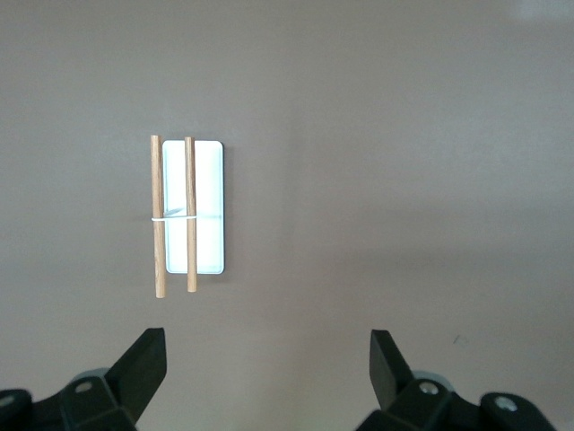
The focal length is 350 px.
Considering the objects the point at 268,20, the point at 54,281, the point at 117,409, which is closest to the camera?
the point at 117,409

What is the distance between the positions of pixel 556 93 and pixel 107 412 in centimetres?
77.7

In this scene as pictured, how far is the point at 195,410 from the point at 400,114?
0.677m

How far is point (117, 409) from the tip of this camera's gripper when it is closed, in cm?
8.1

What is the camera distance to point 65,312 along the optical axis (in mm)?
652

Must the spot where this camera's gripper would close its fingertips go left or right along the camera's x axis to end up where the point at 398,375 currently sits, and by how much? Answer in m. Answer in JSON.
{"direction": "right", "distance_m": 0.047}

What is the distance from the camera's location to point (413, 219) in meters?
0.631

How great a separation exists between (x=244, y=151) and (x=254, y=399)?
18.59 inches

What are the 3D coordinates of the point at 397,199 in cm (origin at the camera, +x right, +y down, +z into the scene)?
(19.5, -3.5, 62.7)

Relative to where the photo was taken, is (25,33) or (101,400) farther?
(25,33)

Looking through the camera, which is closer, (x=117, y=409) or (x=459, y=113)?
(x=117, y=409)

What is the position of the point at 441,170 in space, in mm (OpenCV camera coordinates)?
(272, -88, 621)

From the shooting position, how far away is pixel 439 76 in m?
0.602

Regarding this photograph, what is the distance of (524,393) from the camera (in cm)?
66.8

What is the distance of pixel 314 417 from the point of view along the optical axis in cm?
67.5

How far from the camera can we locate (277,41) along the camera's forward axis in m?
0.596

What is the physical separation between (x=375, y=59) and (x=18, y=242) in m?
0.726

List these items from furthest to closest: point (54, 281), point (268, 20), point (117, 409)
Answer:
point (54, 281)
point (268, 20)
point (117, 409)

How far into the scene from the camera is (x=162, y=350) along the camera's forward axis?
5.98 inches

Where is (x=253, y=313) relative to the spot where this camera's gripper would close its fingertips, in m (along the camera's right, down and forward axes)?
(-0.058, 0.115, 0.487)

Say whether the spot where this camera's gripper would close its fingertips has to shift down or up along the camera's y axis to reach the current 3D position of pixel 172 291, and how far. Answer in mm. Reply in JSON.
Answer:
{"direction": "down", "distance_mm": 72}

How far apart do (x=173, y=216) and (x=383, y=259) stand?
0.375 metres

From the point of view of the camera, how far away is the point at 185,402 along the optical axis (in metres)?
0.672

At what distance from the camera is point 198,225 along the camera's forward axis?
0.628 m

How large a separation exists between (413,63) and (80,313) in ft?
2.493

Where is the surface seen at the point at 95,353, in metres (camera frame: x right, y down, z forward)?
(-0.373, 0.257, 0.661)
